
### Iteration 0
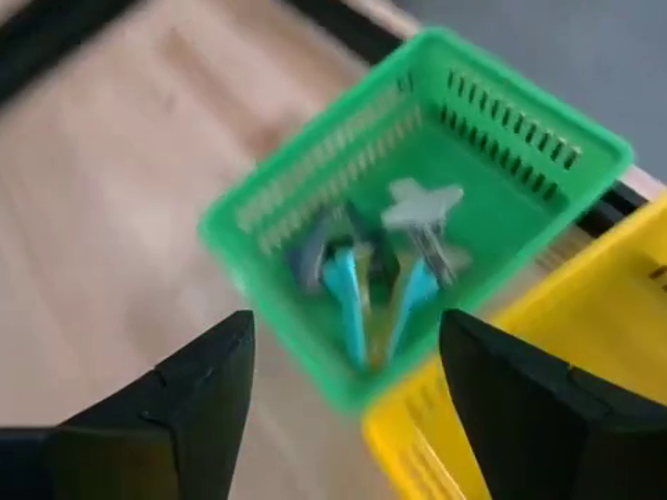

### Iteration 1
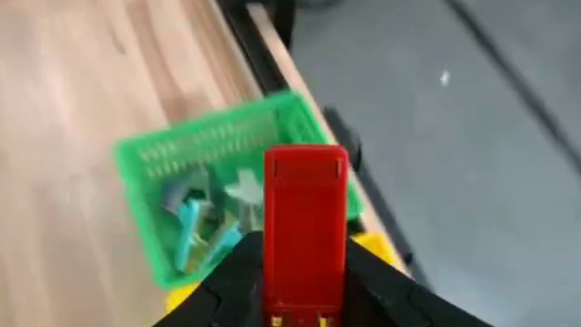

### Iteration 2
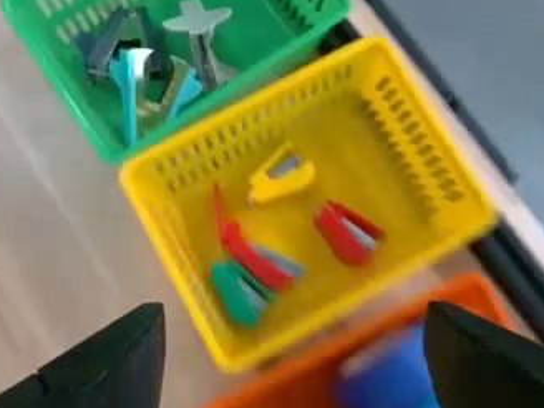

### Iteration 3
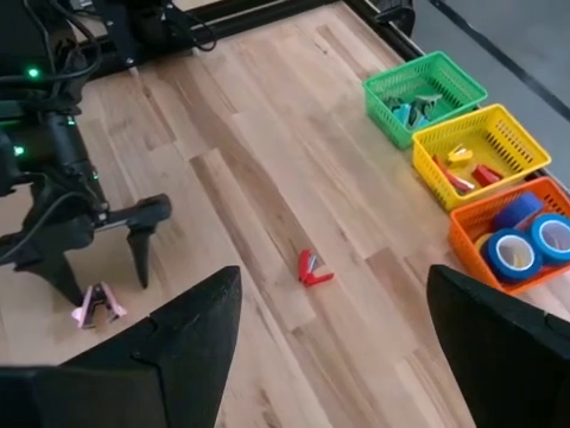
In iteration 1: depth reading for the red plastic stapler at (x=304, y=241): 8.0 centimetres
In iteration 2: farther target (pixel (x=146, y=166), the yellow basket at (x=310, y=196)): the yellow basket at (x=310, y=196)
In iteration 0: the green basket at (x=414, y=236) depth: 22.0 centimetres
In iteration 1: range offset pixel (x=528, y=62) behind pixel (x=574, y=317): 49.7 centimetres
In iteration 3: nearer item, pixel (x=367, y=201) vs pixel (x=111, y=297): pixel (x=111, y=297)
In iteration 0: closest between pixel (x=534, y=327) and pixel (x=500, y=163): pixel (x=534, y=327)
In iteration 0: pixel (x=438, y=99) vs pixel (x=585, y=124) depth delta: 5.7 centimetres
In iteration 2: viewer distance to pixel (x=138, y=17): 32.7 centimetres
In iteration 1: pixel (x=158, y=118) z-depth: 37.7 centimetres
